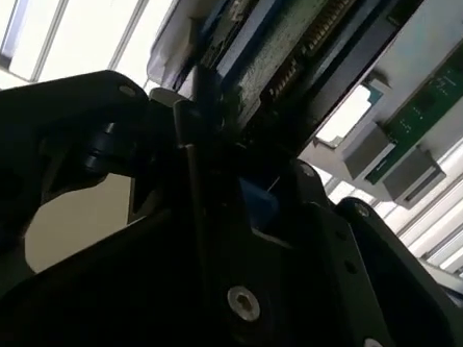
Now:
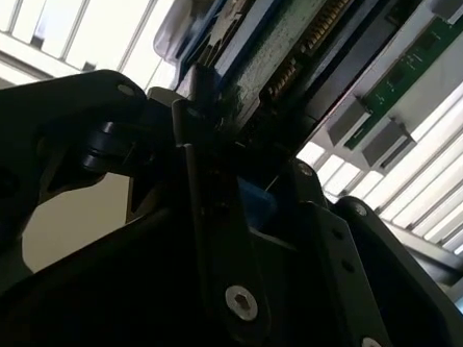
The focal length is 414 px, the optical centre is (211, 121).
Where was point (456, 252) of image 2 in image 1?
out of view
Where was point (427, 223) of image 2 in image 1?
[443, 252]
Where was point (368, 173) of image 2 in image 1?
[385, 203]
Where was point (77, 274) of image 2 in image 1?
on the gripper
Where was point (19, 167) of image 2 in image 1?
on the gripper
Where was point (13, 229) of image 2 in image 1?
on the gripper
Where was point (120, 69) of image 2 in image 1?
hidden
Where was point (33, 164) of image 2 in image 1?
on the gripper
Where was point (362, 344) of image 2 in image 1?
on the gripper
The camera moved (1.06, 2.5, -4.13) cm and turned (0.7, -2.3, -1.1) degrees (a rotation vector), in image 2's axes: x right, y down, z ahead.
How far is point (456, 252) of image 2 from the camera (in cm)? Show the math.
Same point in image 1: out of view, so can't triangulate
Depth by eye ≈ 39.2 cm
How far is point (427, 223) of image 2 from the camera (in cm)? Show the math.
Same point in image 1: (443, 252)
Lens distortion: small
Corrected for the turn = (443, 252) rotated by (-0.7, 2.3, 1.1) degrees = (464, 266)
Parallax in y = 266 - 223 = 43 px
Pixels from centre = 266 - 121 = 145 px
Depth = (focal length · move down - pixels from centre · move ahead) / parallax = (414 · 2.5 - 145 · (-4.13)) / 43 = (1035 - (-598.85)) / 43 = 1633.85 / 43 = 38.0 cm
